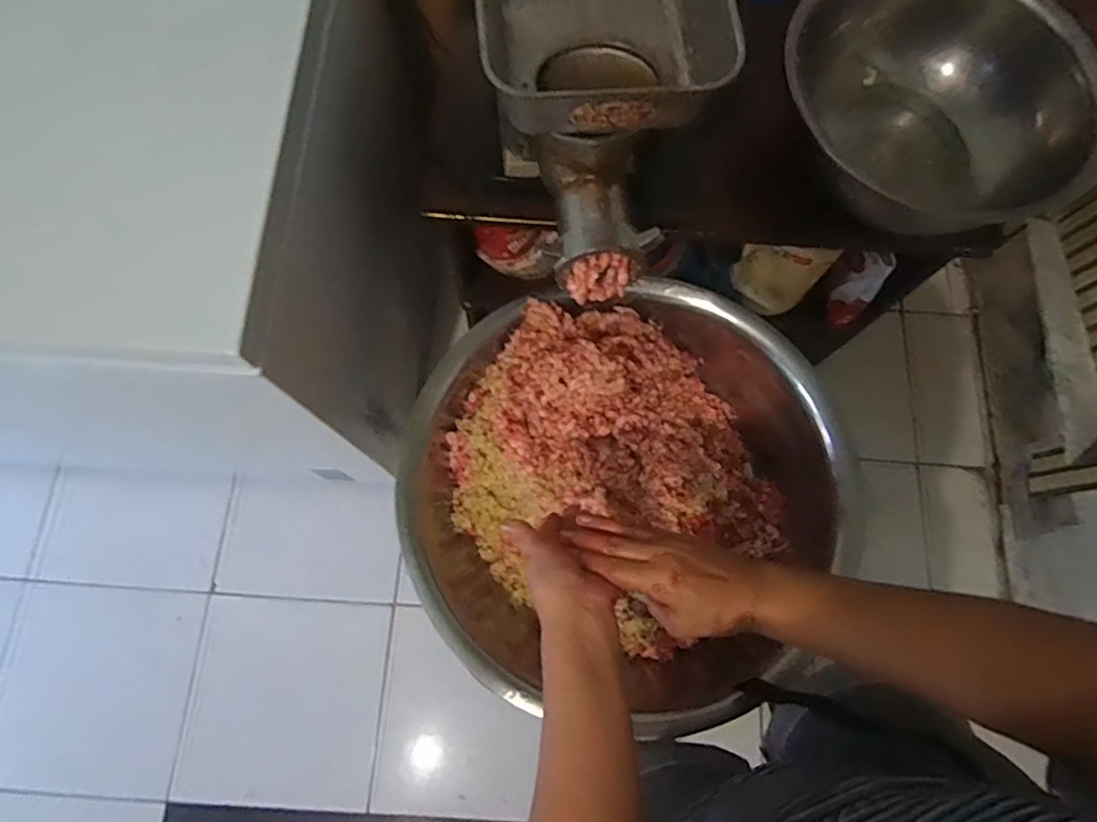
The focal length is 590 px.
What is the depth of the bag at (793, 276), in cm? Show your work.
Edge pixels: (732, 267), (826, 273)
True size ≈ 14.9 cm
Size in the image = √((826 − 732)² + (273 − 267)²) = 94 px
Distance = focal length × true size ÷ size in the image = 590 × 14.9 ÷ 94 = 93.5 cm
